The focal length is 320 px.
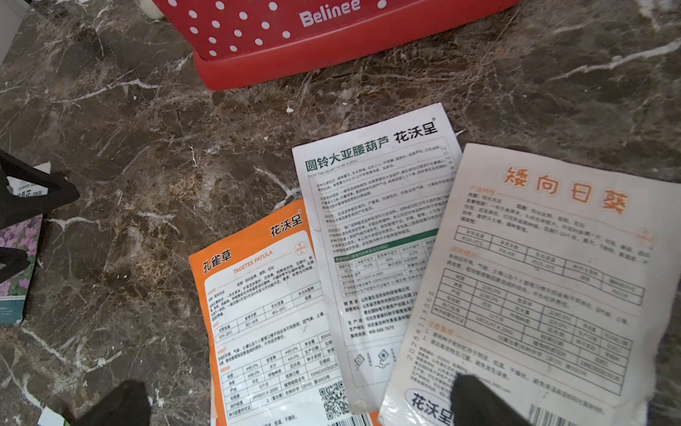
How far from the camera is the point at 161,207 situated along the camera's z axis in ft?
0.924

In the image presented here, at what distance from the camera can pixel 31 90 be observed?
1.333 feet

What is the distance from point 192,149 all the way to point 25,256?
19.0cm

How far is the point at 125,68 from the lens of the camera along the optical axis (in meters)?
0.359

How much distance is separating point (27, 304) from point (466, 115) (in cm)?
44.7

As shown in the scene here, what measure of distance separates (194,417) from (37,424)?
0.170 meters

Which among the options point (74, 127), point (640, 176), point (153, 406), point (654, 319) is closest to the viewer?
point (654, 319)

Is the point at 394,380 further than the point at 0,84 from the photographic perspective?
No

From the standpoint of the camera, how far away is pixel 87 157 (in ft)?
1.083

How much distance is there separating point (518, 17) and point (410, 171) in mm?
133

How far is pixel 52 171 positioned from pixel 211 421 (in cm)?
34.5

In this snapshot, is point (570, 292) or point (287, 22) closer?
point (570, 292)

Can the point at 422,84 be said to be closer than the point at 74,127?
Yes

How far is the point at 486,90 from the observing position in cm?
23.9

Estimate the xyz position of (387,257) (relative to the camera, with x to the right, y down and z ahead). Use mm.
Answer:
(29, 28, 216)

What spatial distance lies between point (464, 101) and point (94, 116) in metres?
0.404

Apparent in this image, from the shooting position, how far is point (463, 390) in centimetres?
9.4

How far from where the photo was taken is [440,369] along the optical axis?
18.4cm

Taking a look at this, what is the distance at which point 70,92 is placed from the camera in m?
0.377

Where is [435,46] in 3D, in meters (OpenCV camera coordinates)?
(0.071, -0.120, 0.259)

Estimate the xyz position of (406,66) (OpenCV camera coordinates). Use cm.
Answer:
(5.0, -10.8, 26.1)

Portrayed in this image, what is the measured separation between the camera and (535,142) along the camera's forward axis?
0.221 metres

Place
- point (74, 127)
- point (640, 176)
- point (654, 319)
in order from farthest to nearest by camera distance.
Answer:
point (74, 127), point (640, 176), point (654, 319)
